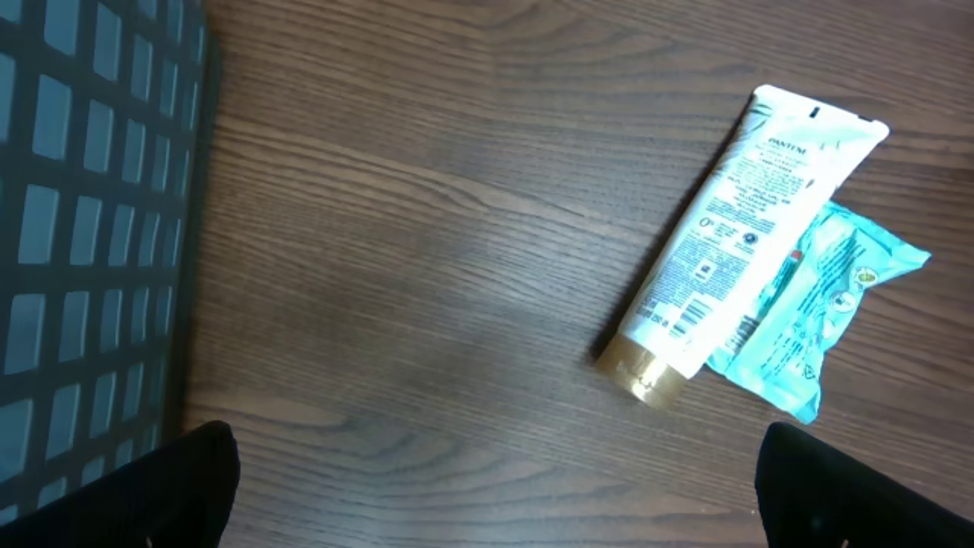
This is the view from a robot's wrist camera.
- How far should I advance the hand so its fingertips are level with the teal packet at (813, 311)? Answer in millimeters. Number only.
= 175
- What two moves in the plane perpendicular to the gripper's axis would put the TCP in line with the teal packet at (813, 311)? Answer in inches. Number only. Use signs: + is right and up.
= +7.4, -2.8
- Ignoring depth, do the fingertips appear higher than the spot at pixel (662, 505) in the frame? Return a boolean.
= true
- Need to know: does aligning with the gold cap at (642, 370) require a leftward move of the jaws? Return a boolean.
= false
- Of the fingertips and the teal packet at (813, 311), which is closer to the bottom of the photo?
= the fingertips
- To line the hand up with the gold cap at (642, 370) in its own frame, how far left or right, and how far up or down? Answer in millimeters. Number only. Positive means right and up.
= +85, -94
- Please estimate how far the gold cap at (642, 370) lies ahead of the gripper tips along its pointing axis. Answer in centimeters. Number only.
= 15.1
